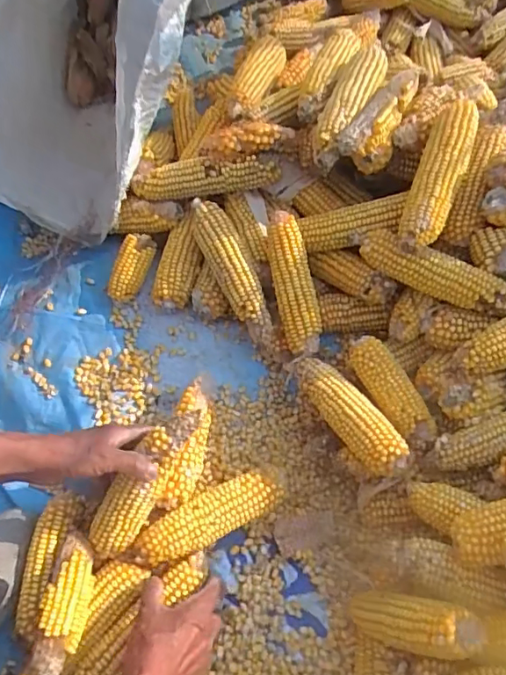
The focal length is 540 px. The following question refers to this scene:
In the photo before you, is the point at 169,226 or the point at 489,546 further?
the point at 169,226

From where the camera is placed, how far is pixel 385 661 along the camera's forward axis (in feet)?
1.643

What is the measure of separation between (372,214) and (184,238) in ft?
0.724

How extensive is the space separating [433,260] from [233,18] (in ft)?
2.412

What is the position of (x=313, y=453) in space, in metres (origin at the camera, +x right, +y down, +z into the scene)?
(0.067, 0.129, 0.600)

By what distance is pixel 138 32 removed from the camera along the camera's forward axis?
1.552 ft

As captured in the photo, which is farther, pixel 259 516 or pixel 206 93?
pixel 206 93

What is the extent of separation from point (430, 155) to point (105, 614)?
55.3 centimetres

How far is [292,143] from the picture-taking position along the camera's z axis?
653mm

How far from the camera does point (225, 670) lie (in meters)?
0.530

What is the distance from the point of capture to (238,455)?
616mm

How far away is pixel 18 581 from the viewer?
54.5 cm

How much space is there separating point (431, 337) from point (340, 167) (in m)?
0.246

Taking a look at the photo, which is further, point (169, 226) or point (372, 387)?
point (169, 226)

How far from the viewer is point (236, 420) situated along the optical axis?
0.631m

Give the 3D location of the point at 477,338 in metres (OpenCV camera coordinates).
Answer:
(0.217, 0.001, 0.525)

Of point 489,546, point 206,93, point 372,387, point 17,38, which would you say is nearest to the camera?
point 489,546

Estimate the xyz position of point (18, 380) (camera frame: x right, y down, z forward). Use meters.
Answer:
(-0.278, 0.050, 0.641)

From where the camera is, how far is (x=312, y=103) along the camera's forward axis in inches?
23.89

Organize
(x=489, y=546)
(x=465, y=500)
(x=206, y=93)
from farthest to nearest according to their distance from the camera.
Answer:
(x=206, y=93) → (x=465, y=500) → (x=489, y=546)

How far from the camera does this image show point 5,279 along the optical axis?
27.67 inches

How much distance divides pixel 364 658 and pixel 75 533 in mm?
307

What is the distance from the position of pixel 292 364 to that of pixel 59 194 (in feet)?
1.201
